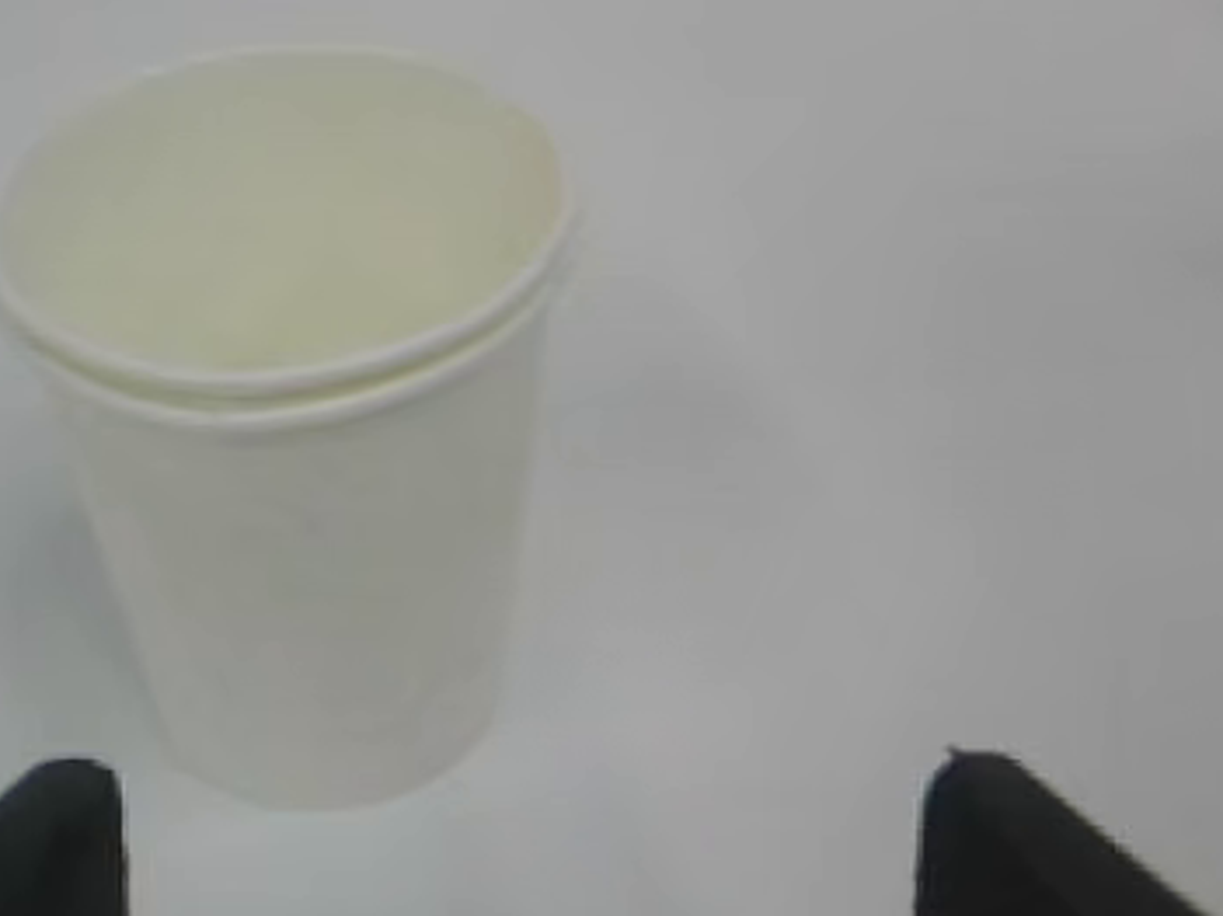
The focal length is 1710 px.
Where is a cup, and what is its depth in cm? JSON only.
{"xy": [277, 266], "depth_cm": 23.9}
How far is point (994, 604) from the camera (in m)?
0.270
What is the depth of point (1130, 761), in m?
0.247
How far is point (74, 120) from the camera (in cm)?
21.5
